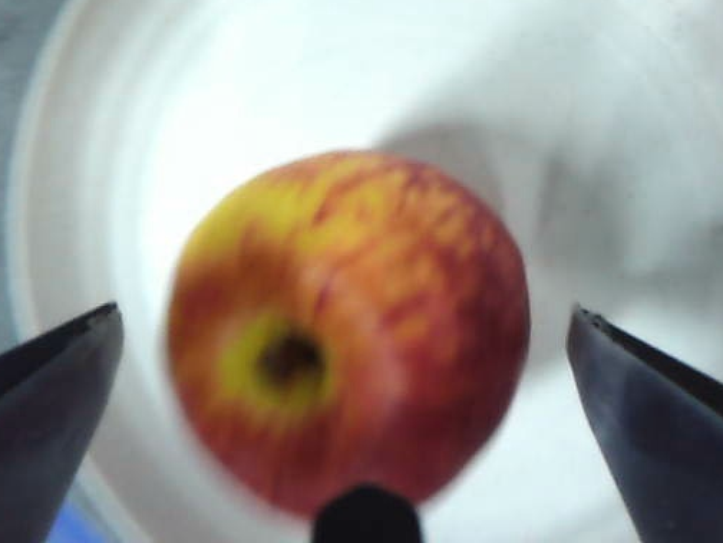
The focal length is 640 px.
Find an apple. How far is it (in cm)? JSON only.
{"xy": [349, 329], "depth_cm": 10.5}
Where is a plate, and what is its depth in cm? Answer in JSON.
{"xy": [322, 26], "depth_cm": 16.9}
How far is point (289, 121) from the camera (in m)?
0.178
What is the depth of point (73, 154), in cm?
18.5
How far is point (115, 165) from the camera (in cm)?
19.0
